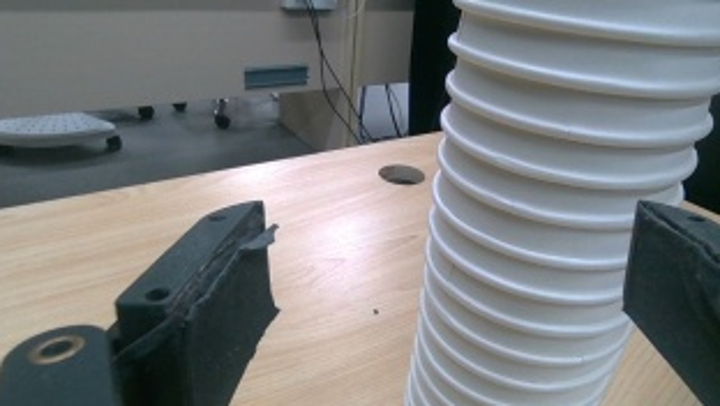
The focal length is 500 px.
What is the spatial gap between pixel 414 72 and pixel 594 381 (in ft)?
4.903

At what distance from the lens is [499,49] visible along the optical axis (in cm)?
14.2

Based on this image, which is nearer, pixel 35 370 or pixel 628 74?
pixel 35 370

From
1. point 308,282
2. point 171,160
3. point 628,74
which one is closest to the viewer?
point 628,74

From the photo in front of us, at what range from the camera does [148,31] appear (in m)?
1.366

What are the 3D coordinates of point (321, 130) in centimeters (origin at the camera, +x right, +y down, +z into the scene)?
(-14.1, -27.9, 194.2)

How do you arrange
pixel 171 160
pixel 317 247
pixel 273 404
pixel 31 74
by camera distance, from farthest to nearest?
pixel 171 160 → pixel 31 74 → pixel 317 247 → pixel 273 404

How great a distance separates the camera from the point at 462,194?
16.9 cm

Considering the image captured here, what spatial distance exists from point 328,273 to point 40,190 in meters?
1.579

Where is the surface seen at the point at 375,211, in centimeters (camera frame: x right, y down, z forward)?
(1.5, 0.7, 45.9)

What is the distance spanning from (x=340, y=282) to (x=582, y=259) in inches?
9.03

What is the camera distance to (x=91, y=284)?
0.348 metres

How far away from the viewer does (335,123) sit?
1846mm

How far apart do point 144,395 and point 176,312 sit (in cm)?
1.2

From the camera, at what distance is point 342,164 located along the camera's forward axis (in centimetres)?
54.2

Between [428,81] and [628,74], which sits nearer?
[628,74]

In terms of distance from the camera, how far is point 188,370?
7.0 centimetres

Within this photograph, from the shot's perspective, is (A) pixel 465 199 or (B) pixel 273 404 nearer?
(A) pixel 465 199

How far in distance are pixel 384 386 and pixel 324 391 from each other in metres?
0.034

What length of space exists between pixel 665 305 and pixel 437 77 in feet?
5.096

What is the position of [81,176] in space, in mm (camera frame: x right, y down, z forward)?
(-912, -87, 1712)

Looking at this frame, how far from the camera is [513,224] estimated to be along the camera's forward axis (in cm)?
15.6

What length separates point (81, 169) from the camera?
1.754 m
